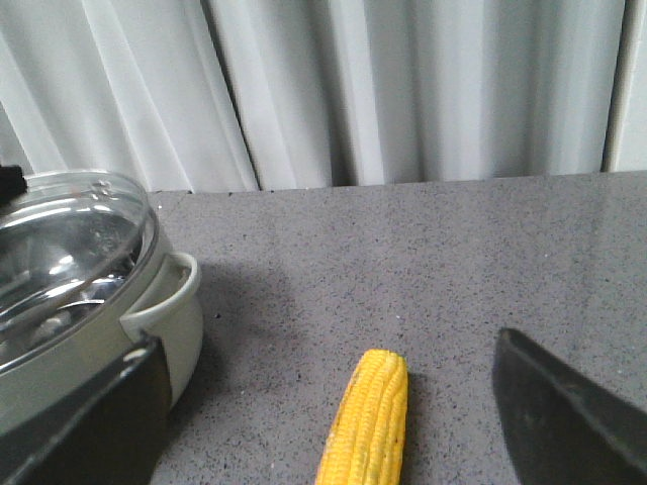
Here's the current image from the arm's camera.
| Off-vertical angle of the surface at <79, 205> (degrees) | 41 |
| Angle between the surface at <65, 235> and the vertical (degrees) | 10 |
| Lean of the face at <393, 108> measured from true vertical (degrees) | 1 |
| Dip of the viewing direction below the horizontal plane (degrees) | 35 |
